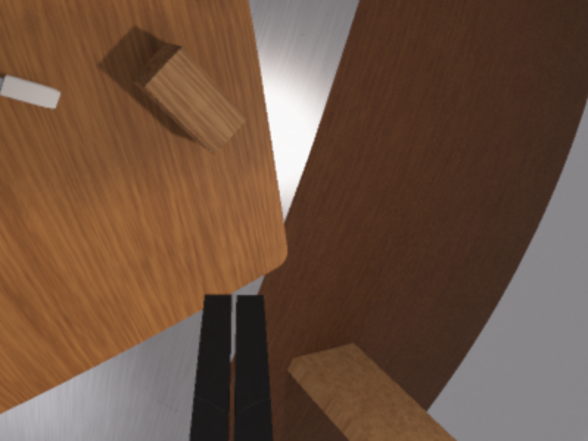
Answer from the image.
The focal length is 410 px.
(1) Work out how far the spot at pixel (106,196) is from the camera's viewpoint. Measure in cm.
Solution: 27.4
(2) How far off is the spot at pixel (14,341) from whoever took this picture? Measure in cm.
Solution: 27.1
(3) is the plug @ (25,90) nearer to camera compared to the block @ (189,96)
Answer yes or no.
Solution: Yes
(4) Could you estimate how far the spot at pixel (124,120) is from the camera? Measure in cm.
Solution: 25.8
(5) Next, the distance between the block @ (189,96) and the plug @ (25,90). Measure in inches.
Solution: 4.1
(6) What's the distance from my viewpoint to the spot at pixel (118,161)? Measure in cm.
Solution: 26.8
